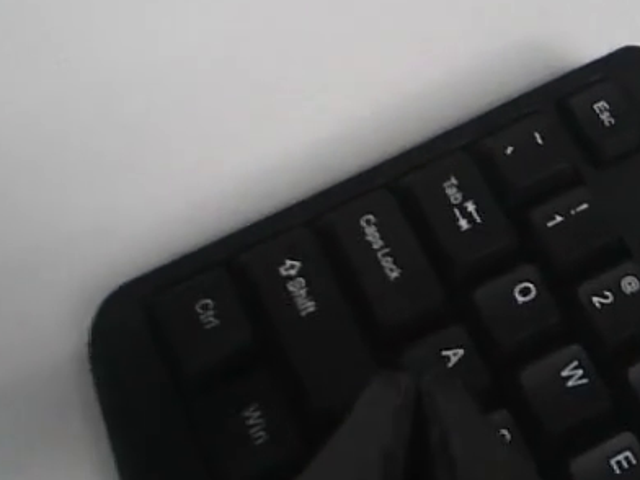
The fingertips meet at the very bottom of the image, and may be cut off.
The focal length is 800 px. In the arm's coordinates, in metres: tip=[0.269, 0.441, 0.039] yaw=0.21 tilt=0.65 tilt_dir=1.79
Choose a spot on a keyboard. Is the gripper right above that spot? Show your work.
Keyboard: pixel (567, 252)
Where the gripper would land: (407, 475)
Gap right in the image ≈ 0.031 m
Gap up in the image ≈ 0.045 m
Image right, in the arm's axes = (cos(yaw), sin(yaw)) = (cos(0.21), sin(0.21)) = (0.978, 0.208)
Image up, in the arm's axes = (-sin(yaw), cos(yaw)) = (-0.208, 0.978)
Move = gap right · image right + gap up · image up = 0.031 · (0.978, 0.208) + 0.045 · (-0.208, 0.978) = (0.021, 0.050) m
Goal = tip + move = (0.269, 0.441) + (0.021, 0.050) = (0.290, 0.491) m
Distance to move = √(0.021² + 0.050²) = 0.054 m
Lined up (within 0.02 m)? 0.054 ≥ 0.02, so no
